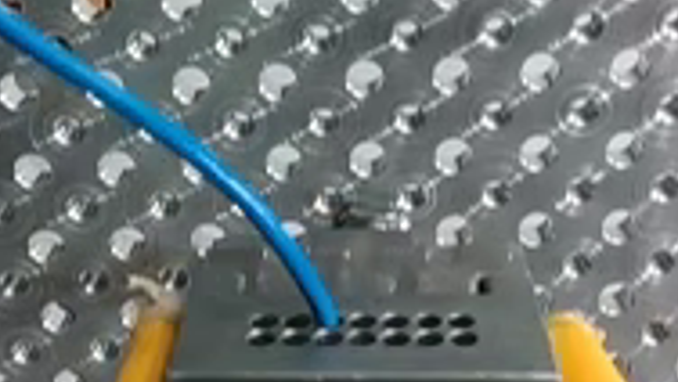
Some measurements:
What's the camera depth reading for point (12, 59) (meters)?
0.248

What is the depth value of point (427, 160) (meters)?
0.255

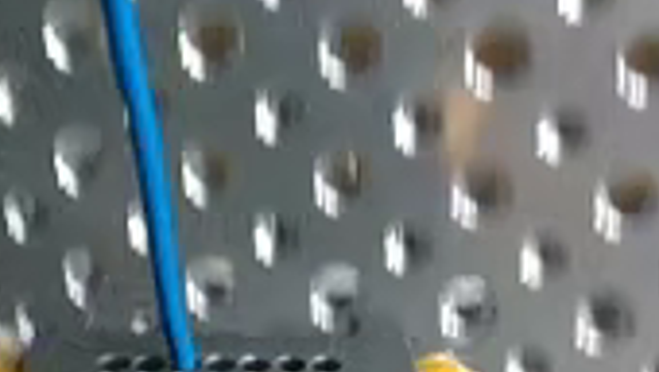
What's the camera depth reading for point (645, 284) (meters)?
0.179

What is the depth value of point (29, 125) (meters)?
0.174

